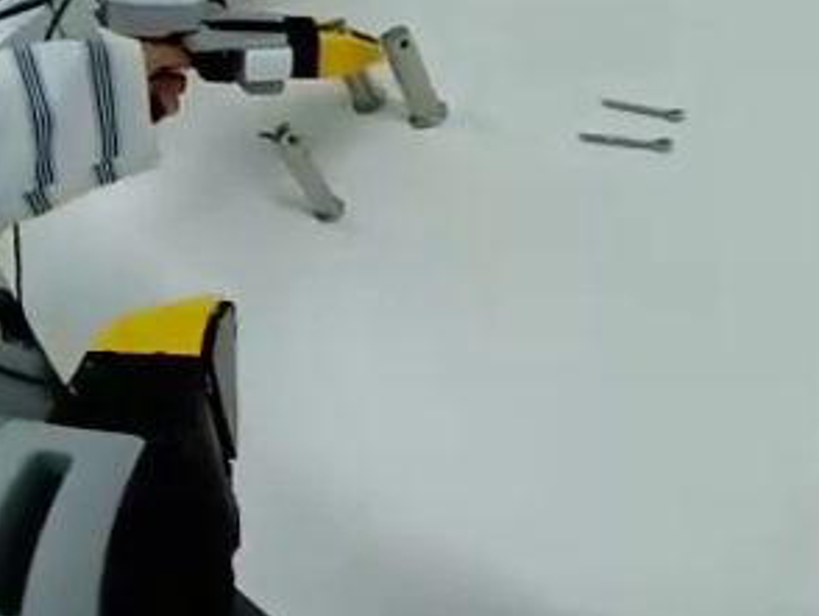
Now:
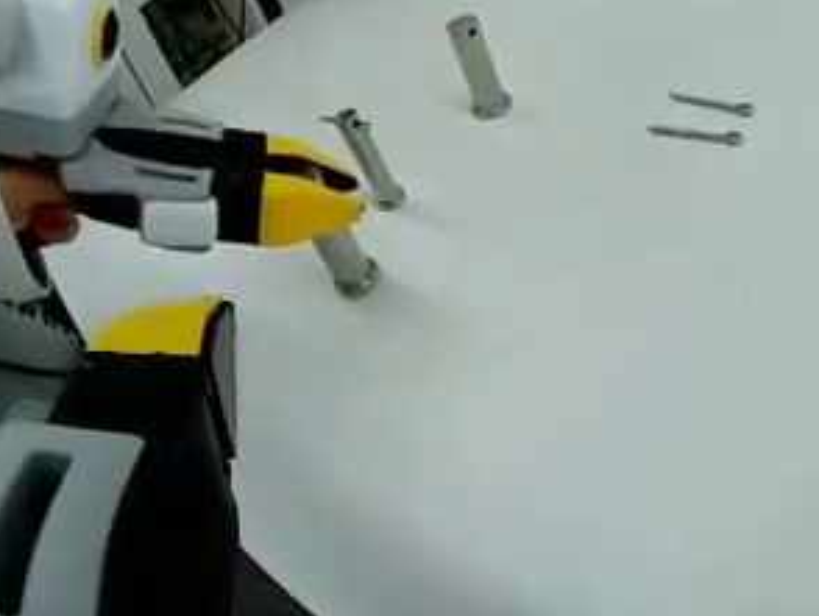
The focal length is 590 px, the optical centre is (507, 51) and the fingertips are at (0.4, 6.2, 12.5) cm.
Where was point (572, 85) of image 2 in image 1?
[510, 89]
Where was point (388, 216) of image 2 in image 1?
[328, 228]
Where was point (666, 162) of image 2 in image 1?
[599, 170]
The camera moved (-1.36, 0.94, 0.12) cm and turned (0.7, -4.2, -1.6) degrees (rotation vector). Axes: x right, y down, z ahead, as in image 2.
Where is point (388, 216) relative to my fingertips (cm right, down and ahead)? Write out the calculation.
In image 1: (328, 228)
Lens distortion: too large to triangulate
Estimated depth ~ 31.8 cm
Right of the camera ~ -6.7 cm
Down from the camera ~ 9.2 cm
Offset = (right, down, depth) - fingertips = (-6.7, 9.2, 31.8) - (0.4, 6.2, 12.5) = (-7.1, 3.0, 19.3) cm
If I closed now, would that point be between the fingertips? no
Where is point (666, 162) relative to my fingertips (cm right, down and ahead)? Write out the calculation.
In image 1: (599, 170)
Lens distortion: too large to triangulate
Estimated depth ~ 29.3 cm
Right of the camera ~ 8.2 cm
Down from the camera ~ 5.7 cm
Offset = (right, down, depth) - fingertips = (8.2, 5.7, 29.3) - (0.4, 6.2, 12.5) = (7.8, -0.5, 16.8) cm
If I closed now, would that point be between the fingertips? no
